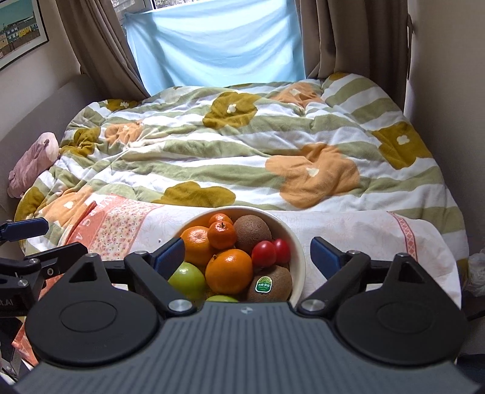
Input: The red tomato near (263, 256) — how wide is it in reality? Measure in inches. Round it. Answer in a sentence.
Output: Edge to edge, the red tomato near (263, 256) spans 1 in.
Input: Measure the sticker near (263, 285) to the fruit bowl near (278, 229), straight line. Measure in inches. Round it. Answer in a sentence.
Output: The sticker near (263, 285) and the fruit bowl near (278, 229) are 4 in apart.
